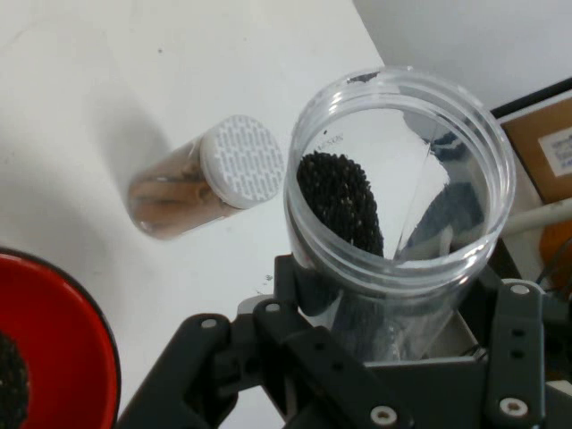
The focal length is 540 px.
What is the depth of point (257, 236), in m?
0.52
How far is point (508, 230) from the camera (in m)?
1.13
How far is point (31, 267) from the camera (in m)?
0.31
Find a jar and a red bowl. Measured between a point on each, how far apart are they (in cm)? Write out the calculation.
Jar: at (227, 172), depth ≈ 35.2 cm
Red bowl: at (56, 325), depth ≈ 33.1 cm
Offset across the image ≈ 13.9 cm
Depth offset = 35.2 - 33.1 = 2.1 cm
Distance = √(offset across the image² + depth offset²) = √(13.9² + 2.1²) = 14.1 cm
